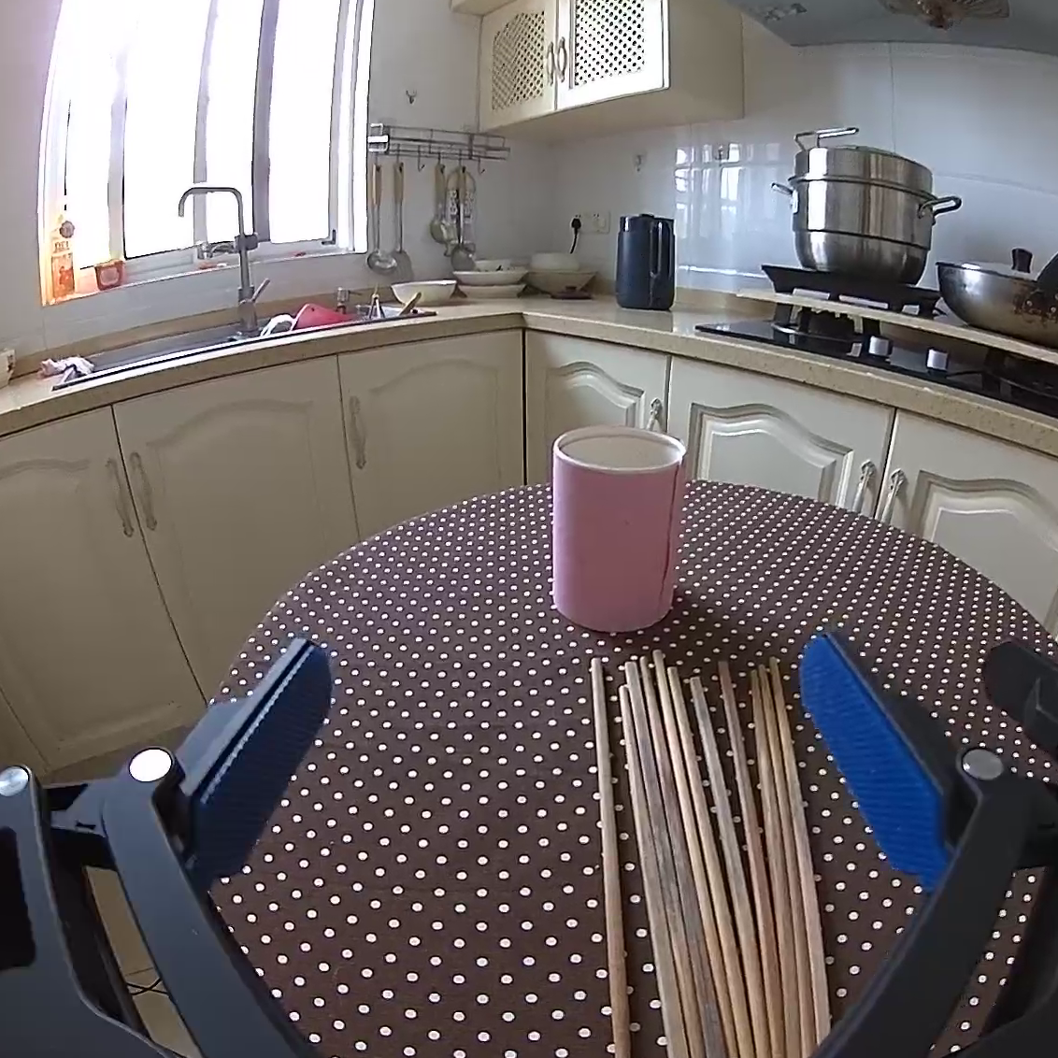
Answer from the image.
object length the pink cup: 5 inches
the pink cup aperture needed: 3 inches
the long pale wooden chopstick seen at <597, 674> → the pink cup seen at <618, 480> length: 4 inches
